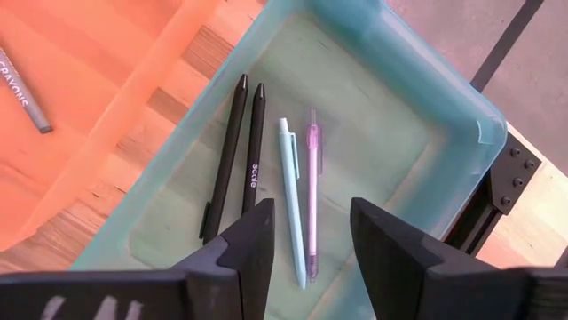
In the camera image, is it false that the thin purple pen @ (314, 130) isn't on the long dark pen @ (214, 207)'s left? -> no
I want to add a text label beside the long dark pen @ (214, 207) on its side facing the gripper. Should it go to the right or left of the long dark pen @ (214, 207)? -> right
